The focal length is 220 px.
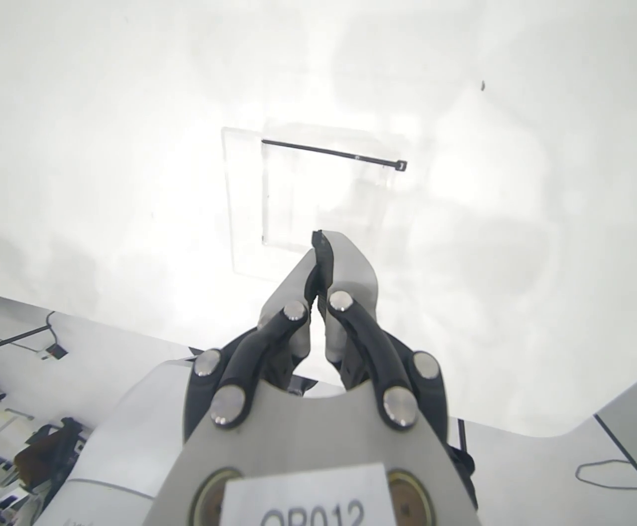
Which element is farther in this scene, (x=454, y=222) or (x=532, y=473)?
(x=532, y=473)

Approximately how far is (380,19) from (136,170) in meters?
0.21

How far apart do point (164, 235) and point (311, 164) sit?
6.49 inches

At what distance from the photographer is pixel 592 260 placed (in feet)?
0.47

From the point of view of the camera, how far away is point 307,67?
129mm

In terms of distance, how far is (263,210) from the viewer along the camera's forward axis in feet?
0.58

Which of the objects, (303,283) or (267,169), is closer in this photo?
(303,283)

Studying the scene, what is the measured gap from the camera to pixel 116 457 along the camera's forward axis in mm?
339

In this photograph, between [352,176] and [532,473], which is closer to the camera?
[352,176]

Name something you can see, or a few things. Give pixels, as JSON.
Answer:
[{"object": "clear plate", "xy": [288, 198]}]

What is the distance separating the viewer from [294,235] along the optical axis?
0.18 meters

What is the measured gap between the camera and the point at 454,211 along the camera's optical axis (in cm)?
14.8

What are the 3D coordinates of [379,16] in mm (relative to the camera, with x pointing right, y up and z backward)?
(23, 117, -113)

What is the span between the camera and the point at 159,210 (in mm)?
200

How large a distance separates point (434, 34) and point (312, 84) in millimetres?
67

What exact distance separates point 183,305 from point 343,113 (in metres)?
0.26

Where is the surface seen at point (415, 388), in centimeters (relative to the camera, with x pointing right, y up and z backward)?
(2.4, -4.2, -6.5)

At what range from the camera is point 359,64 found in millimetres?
123
